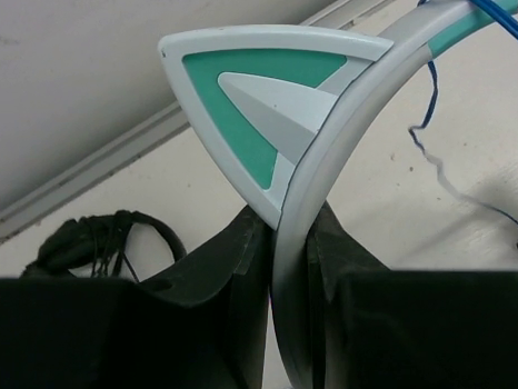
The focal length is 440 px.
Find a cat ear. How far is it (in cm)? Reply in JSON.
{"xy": [257, 88], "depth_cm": 10.4}
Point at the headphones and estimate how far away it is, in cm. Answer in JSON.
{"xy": [279, 99], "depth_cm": 10.5}
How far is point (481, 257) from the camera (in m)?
0.483
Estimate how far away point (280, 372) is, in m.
0.496
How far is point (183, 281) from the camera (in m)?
0.075
